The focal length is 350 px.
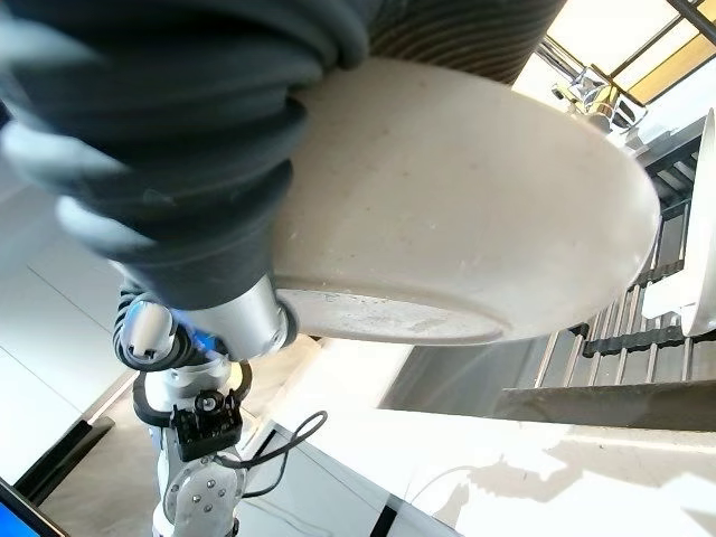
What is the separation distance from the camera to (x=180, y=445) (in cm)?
29.1

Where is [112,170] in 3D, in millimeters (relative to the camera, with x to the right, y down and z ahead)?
(-37, -19, 58)

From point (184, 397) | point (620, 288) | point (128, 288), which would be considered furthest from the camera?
point (184, 397)

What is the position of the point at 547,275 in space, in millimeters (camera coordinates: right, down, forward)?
(65, -3, 111)

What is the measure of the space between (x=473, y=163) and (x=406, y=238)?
1.02 inches

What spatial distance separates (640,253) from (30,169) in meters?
0.17

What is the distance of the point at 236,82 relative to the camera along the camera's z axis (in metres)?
0.05

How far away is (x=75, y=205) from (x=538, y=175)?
0.11 m

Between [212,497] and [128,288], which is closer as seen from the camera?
[128,288]

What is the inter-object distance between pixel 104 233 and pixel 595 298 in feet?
0.49

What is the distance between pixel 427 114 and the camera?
3.53 inches

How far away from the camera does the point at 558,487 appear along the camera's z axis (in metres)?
0.29

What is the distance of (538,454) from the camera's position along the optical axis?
1.078 feet

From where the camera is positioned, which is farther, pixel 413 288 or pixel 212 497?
pixel 212 497

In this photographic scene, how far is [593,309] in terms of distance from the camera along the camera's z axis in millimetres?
132

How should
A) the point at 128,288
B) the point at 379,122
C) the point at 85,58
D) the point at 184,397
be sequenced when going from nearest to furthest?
the point at 85,58 → the point at 379,122 → the point at 128,288 → the point at 184,397

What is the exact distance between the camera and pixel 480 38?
0.275ft

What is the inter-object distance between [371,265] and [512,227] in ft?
0.13

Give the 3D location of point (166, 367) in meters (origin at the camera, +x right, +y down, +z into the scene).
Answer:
(-0.116, 0.054, 0.235)

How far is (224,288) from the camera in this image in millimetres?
89

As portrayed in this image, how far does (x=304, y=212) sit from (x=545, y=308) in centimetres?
9.0

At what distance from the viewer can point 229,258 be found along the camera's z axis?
8.0 centimetres
